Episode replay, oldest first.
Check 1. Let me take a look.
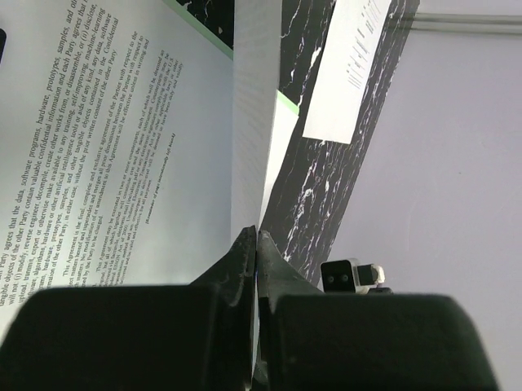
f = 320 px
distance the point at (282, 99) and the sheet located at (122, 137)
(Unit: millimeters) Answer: ~192 mm.
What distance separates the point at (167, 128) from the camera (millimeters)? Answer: ~219 mm.
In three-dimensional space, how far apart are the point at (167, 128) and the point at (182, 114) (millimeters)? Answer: ~17 mm.
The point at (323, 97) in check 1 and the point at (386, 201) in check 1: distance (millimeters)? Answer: ~382 mm.
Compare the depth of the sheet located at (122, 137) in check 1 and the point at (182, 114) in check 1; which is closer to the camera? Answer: The sheet located at (122, 137) in check 1.
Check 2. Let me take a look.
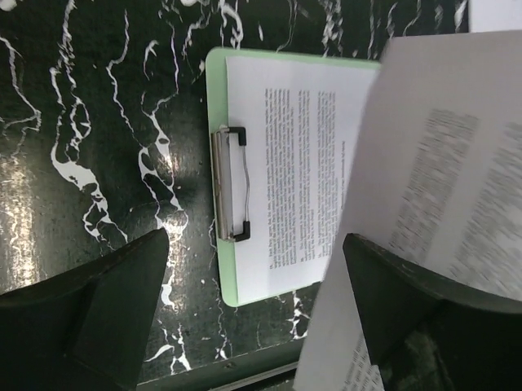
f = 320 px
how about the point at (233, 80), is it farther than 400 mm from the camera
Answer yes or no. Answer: No.
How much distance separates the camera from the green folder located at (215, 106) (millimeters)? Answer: ~254 mm.
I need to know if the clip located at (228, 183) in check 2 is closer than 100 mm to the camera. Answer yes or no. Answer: No.
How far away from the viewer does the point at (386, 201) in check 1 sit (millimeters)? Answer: ~722 mm.
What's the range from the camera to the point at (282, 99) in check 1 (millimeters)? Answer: ~337 mm.
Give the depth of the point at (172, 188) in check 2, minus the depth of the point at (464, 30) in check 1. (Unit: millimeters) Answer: -454 mm.
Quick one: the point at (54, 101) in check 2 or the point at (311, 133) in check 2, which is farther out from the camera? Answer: The point at (311, 133) in check 2.
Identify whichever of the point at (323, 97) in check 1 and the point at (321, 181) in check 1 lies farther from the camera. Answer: The point at (321, 181) in check 1.
